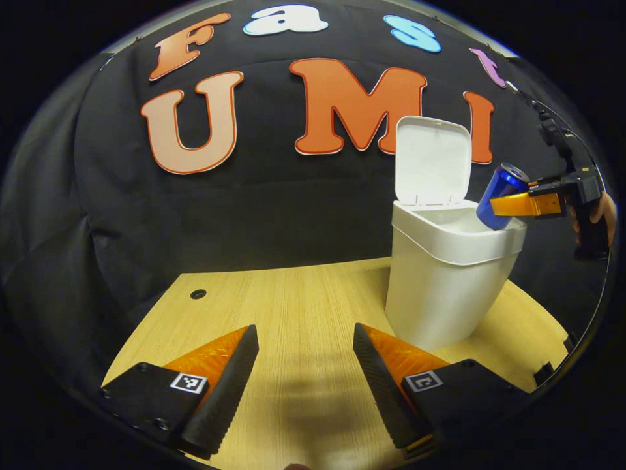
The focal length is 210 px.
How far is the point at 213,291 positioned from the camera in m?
0.548

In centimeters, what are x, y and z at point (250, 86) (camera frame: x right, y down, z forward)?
(-13.9, -38.9, 34.8)

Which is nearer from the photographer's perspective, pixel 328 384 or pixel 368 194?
pixel 328 384

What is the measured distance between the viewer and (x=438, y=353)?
298mm

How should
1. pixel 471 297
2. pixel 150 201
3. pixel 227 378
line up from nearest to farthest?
1. pixel 227 378
2. pixel 471 297
3. pixel 150 201

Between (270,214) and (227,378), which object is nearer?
(227,378)

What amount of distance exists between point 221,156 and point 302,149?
193mm

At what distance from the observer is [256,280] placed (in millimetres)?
605

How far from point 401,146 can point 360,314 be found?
0.418 m

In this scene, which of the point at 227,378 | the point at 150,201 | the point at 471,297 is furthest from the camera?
the point at 150,201

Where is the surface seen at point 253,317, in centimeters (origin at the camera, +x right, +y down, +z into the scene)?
(-14.1, 22.6, 45.4)

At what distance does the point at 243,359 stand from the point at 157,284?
705 mm

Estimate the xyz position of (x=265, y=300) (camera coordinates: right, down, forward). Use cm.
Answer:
(-12.5, 19.7, 51.9)

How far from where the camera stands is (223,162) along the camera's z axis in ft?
1.451

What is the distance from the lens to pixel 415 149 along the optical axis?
12.67 inches

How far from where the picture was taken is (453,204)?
1.202 ft

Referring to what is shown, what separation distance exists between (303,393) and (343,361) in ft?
0.345

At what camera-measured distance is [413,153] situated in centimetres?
32.6

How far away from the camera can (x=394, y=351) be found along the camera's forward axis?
97 mm

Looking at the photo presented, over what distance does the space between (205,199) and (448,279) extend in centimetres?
55.8

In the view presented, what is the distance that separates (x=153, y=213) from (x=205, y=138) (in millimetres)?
303

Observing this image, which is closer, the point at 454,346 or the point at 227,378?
the point at 227,378

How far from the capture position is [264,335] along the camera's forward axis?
40.0 cm
